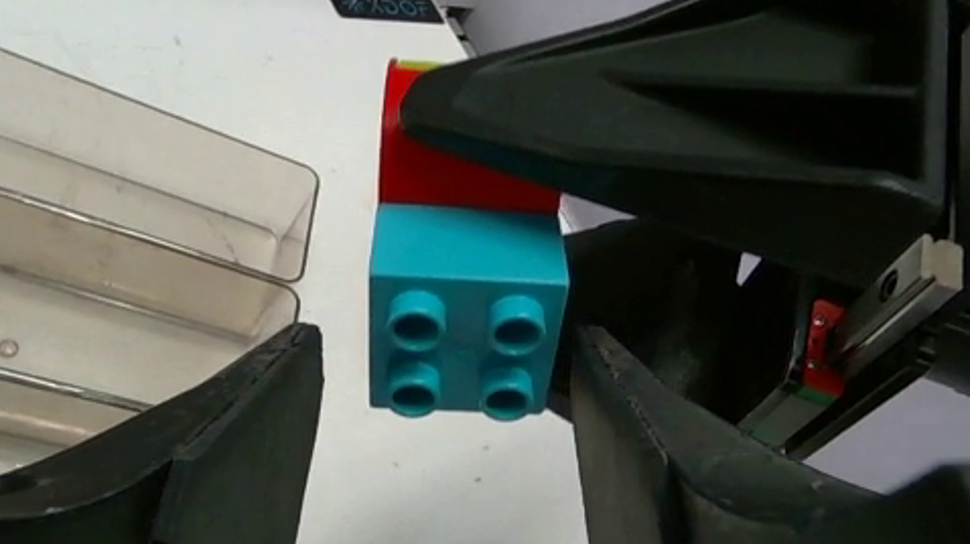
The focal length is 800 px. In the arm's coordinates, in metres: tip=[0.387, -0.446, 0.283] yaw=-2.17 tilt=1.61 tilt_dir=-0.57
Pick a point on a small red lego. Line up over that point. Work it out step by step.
Small red lego: at (417, 175)
Going straight down, the gripper lands at: (443, 342)
Error right in the image ~ -0.019 m
Error up in the image ~ 0.014 m
Image right, in the arm's axes = (cos(yaw), sin(yaw)) = (cos(-2.17), sin(-2.17)) = (-0.564, -0.826)
Image up, in the arm's axes = (-sin(yaw), cos(yaw)) = (0.826, -0.564)
Move = error right * image right + error up * image up = -0.019 * (-0.564, -0.826) + 0.014 * (0.826, -0.564) = (0.022, 0.008) m
Target = tip + move = (0.387, -0.446) + (0.022, 0.008) = (0.409, -0.438) m
Length of the move = sqrt(0.022**2 + 0.008**2) = 0.023 m
Already lined up (within 0.02 m)? 0.023 >= 0.02, so no
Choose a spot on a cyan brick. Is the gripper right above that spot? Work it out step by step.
Cyan brick: at (467, 281)
Going straight down, the gripper lands at: (443, 342)
Error right in the image ~ -0.010 m, ignoring height (the point only appears right of the landing spot because of the viewpoint)
Error up in the image ~ -0.007 m, ignoring height (the point only appears above the landing spot because of the viewpoint)
Image right, in the arm's axes = (cos(yaw), sin(yaw)) = (cos(-2.17), sin(-2.17)) = (-0.564, -0.826)
Image up, in the arm's axes = (-sin(yaw), cos(yaw)) = (0.826, -0.564)
Move = error right * image right + error up * image up = -0.010 * (-0.564, -0.826) + (-0.007) * (0.826, -0.564) = (0.000, 0.012) m
Target = tip + move = (0.387, -0.446) + (0.000, 0.012) = (0.387, -0.434) m
Length of the move = sqrt(0.000**2 + 0.012**2) = 0.012 m
Lined up (within 0.02 m)? 0.012 < 0.02, so yes
